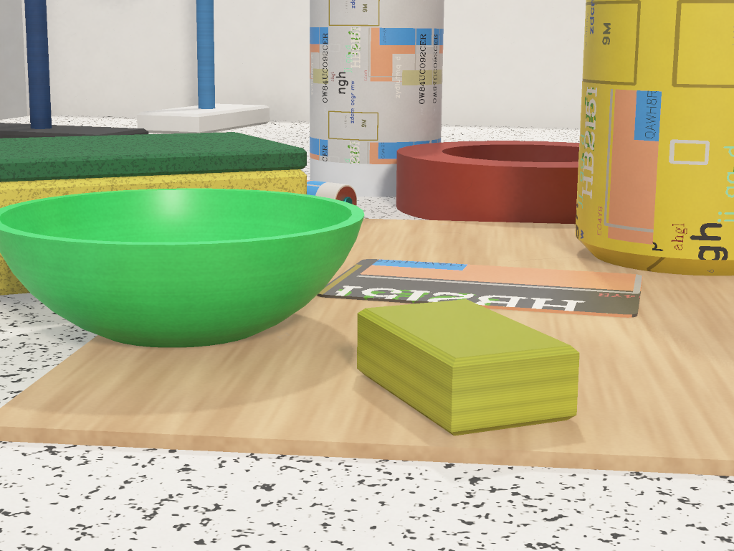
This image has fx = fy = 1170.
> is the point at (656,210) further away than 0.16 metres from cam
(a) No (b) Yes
b
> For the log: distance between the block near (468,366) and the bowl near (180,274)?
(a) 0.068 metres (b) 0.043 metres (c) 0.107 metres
a
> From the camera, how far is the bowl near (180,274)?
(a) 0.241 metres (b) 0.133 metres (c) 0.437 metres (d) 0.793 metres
a
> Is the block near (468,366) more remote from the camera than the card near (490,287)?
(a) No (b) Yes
a
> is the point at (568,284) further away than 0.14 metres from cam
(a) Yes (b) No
a
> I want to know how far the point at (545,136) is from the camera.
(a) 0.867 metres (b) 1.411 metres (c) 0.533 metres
a
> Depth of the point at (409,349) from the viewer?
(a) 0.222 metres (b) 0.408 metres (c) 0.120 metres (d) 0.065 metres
a
